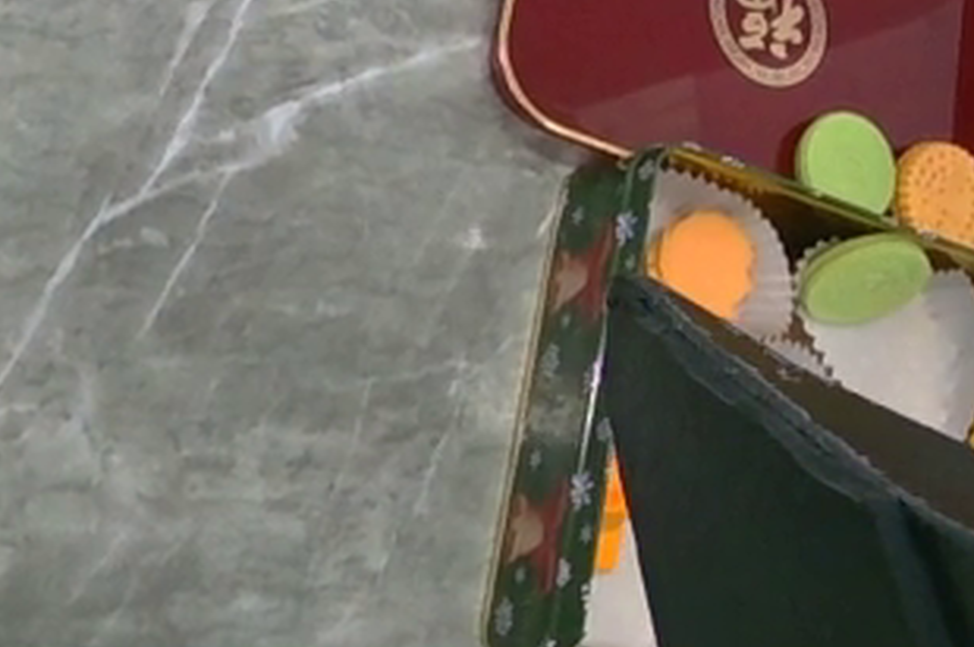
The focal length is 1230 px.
Q1. Looking at the gripper camera image, is the green cookie at 859,281 narrower than 8 cm?
A1. yep

Q2. With respect to the image's vertical axis, is the orange cookie at 941,180 displaced down or up from the green cookie at 859,281?
A2. up

Q3. Moving the green cookie at 859,281 horizontally to reach the red tray at 642,45: right or left?
A3. left

Q4. Would a person carrying the orange cookie at 941,180 over to the red tray at 642,45 have to move it toward the right or the left side of the photo?
A4. left

Q5. On the screen, to get to the orange cookie at 941,180, which vertical direction does the red tray at 642,45 need to take?
A5. down

